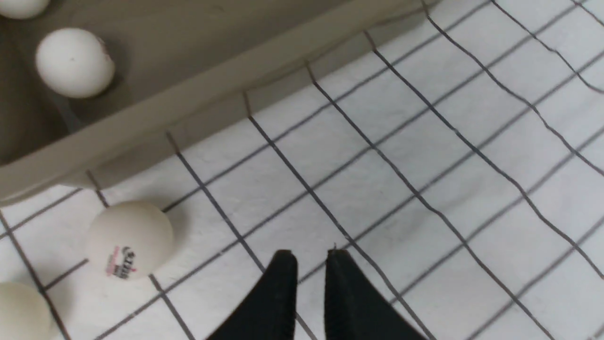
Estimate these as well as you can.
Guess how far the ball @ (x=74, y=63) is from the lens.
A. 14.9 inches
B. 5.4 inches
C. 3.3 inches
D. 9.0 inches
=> D.
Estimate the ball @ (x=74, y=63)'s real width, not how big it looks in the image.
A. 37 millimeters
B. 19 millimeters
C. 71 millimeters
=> A.
